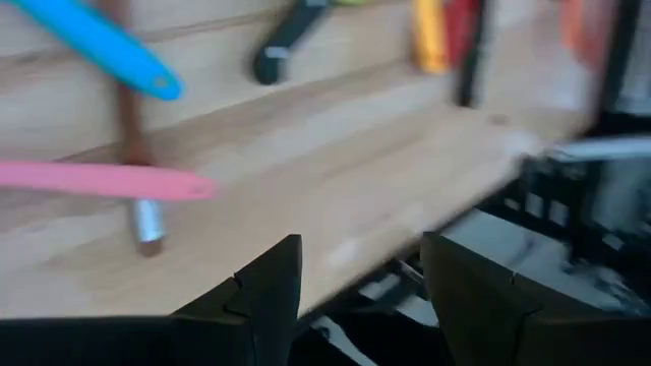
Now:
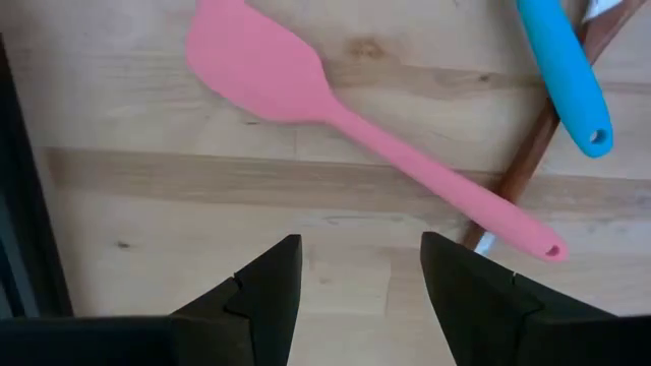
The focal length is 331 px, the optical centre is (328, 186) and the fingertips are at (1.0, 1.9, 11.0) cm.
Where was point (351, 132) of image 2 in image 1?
out of view
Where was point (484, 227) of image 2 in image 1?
[133, 197]
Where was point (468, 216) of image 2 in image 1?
[113, 195]
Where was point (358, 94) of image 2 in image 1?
out of view
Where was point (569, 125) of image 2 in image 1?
[131, 81]
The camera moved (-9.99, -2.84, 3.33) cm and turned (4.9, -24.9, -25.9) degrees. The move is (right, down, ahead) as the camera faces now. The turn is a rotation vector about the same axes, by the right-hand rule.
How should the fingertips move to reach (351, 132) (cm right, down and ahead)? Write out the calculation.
Match in image 1: out of view, so can't triangulate
Depth by eye ~ 15.6 cm
Right of the camera = (x - centre x) * depth / focal length = (351 - 328) * 15.6 / 331 = 1.1 cm
Down from the camera = (y - centre y) * depth / focal length = (132 - 186) * 15.6 / 331 = -2.5 cm
Offset = (right, down, depth) - fingertips = (1.1, -2.5, 15.6) - (1.0, 1.9, 11.0) = (0.1, -4.4, 4.6) cm
Would closing now pinch that exact spot? no
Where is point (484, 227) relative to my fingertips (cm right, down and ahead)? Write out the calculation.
Match in image 1: (133, 197)
Lens distortion: small
Without the rotation = (133, 197) rotated by (-4.9, 24.9, 25.9) degrees = (298, 176)
Shift in x = 298 - 484 = -186 px
Pixels from centre = 298 - 328 = -30 px
Depth = (focal length * move right - pixels from centre * move ahead) / shift = (331 * (-9.99) - (-30) * 3.33) / (-186) = (-3306.69 - (-99.9)) / (-186) = -3206.79 / (-186) = 17.2 cm
Right of the camera ~ 8.3 cm
Down from the camera ~ 2.2 cm
Offset = (right, down, depth) - fingertips = (8.3, 2.2, 17.2) - (1.0, 1.9, 11.0) = (7.3, 0.3, 6.2) cm
Would closing now pinch that exact spot? no
